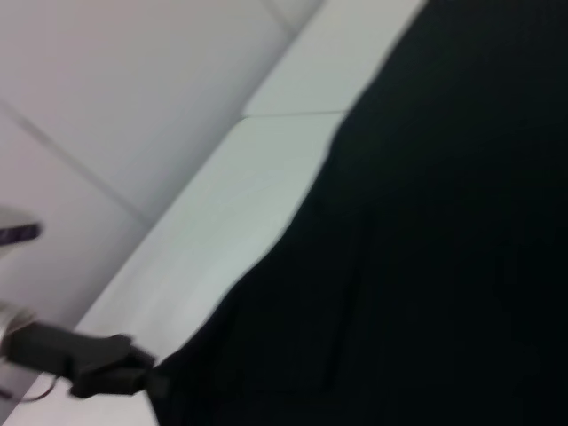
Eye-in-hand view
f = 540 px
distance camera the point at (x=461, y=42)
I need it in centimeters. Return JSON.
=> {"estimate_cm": 56.9}
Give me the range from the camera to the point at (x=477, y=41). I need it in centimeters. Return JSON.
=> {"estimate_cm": 55.0}
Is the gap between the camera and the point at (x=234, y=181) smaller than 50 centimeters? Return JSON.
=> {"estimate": false}
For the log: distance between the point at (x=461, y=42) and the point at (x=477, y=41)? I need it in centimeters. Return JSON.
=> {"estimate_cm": 2.3}
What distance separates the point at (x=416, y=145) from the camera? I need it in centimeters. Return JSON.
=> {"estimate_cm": 50.2}
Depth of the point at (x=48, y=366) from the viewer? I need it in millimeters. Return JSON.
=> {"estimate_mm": 471}
